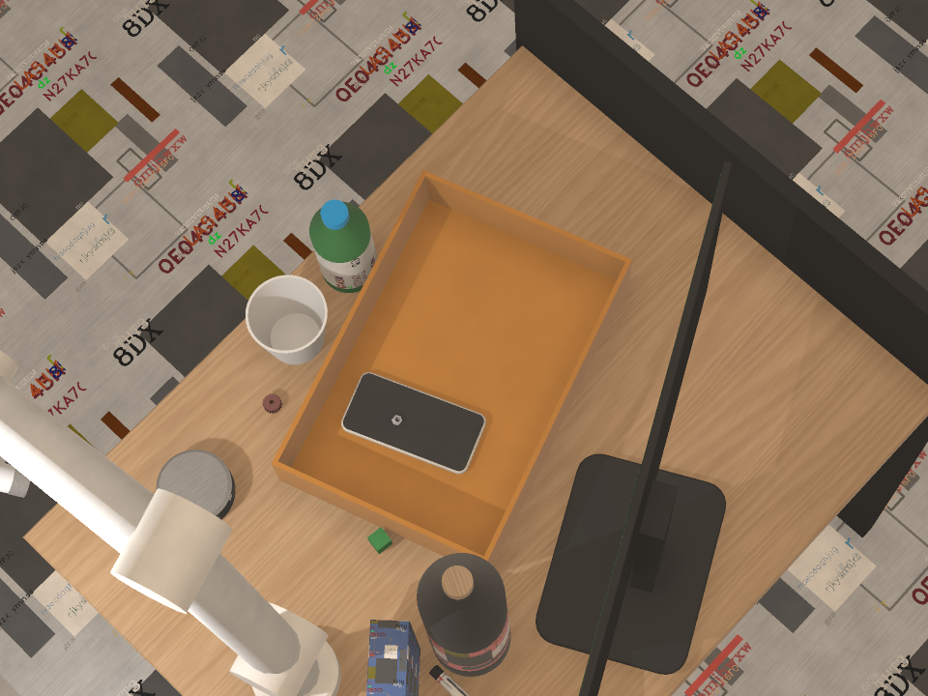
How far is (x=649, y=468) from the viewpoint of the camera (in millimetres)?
1839

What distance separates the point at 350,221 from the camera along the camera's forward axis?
225.4cm

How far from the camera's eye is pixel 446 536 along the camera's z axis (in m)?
2.291

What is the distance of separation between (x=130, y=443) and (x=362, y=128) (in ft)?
3.298

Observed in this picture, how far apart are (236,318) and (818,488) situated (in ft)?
3.720

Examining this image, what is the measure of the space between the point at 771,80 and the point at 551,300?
38.89 inches

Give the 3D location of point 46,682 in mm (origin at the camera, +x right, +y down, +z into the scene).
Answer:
(-601, 482, 2973)

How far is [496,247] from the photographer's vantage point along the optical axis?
2392 millimetres

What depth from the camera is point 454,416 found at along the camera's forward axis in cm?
232.4

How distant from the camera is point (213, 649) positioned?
2.267 metres

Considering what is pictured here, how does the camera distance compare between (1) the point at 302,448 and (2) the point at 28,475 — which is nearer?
(2) the point at 28,475

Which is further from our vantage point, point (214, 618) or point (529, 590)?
point (529, 590)

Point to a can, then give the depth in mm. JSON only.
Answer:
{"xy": [199, 480], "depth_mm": 2290}

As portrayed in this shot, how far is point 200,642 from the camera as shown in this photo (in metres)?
2.270

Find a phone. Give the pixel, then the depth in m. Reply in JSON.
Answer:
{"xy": [420, 425], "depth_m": 2.322}

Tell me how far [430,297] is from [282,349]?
0.180 meters

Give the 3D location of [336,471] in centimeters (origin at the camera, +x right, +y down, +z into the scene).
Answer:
(-14.3, 13.8, 231.9)

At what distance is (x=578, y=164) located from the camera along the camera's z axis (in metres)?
2.422

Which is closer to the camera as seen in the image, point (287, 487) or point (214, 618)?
point (214, 618)
